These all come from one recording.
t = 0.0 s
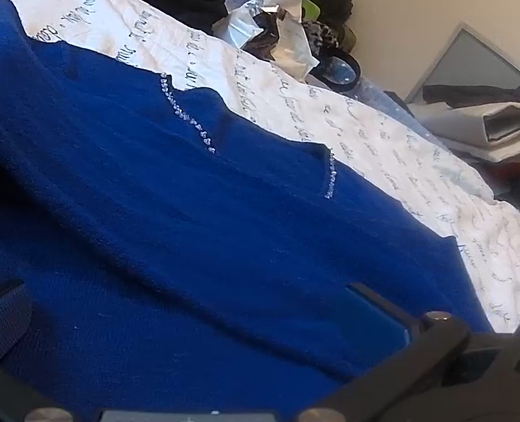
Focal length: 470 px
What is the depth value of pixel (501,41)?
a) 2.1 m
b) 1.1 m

a

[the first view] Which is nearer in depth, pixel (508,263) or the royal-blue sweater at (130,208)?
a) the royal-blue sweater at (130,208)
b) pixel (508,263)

a

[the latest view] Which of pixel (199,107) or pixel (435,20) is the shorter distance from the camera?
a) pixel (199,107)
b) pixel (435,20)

a

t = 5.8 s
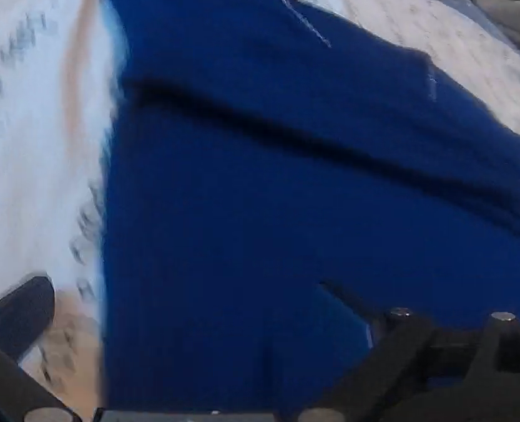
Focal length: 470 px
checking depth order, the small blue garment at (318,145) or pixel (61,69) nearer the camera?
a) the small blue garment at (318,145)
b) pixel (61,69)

b

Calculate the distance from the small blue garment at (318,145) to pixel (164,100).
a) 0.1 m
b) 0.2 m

a

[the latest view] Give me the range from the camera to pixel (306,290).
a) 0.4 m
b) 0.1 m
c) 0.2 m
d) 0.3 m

c

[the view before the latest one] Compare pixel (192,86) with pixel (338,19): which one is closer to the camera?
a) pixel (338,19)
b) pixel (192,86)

b

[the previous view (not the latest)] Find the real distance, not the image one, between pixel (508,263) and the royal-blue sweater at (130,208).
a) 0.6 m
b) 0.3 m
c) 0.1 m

a

